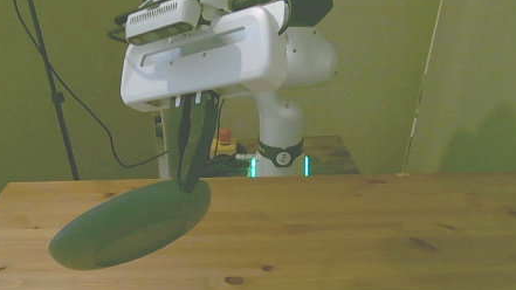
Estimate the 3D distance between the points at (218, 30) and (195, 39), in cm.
2.8
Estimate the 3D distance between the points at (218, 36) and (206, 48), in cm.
1.6
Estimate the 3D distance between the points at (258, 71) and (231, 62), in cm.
3.2
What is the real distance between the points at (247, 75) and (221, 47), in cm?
4.5
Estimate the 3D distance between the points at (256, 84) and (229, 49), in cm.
4.1
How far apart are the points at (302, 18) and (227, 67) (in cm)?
16.6
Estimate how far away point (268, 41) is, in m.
0.40
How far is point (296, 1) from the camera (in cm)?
51.3
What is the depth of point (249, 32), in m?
0.42
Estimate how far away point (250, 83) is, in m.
0.43
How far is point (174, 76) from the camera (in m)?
0.47
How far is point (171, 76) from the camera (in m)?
0.47
